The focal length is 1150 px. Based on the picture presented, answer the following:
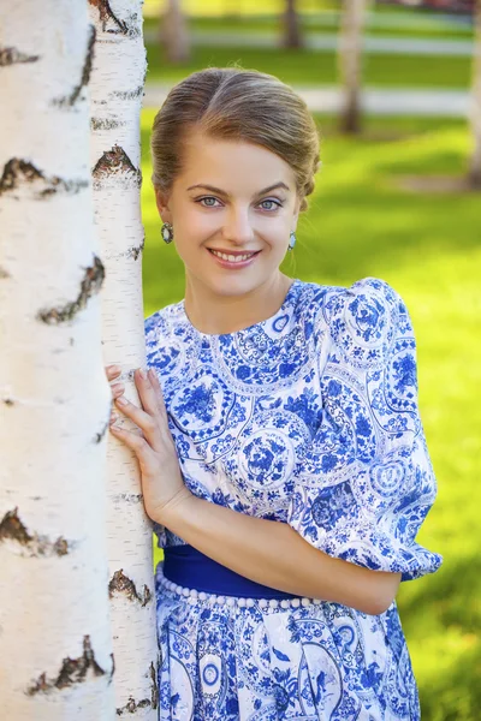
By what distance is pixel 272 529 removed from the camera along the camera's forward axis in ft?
7.29

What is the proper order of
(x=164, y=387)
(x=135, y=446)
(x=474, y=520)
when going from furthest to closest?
(x=474, y=520) → (x=164, y=387) → (x=135, y=446)

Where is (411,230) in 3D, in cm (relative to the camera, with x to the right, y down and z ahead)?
(145, -110, 968)

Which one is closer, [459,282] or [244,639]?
[244,639]

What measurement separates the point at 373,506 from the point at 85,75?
1.02m

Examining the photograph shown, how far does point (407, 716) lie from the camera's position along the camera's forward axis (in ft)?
7.87

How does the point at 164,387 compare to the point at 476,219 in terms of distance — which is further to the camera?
the point at 476,219

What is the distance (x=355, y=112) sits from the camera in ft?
49.2

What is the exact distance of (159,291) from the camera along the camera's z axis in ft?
25.4

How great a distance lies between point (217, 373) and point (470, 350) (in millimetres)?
4454

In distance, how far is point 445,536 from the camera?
432 cm

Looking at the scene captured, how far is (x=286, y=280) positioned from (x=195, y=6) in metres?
45.5

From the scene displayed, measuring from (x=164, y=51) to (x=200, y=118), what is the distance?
23.0 m

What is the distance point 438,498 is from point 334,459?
100 inches

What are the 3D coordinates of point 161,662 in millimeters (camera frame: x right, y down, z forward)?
(-160, 614, 2326)

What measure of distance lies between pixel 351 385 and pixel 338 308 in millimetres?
169

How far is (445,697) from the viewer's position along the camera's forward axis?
330 centimetres

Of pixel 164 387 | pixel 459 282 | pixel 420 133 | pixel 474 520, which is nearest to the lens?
pixel 164 387

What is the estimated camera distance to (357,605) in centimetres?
219

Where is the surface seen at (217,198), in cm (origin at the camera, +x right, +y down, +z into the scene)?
(-5, -32, 226)

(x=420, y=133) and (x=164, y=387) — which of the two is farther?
(x=420, y=133)

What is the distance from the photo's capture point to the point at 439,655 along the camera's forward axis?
3.52m

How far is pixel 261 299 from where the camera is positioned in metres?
2.42
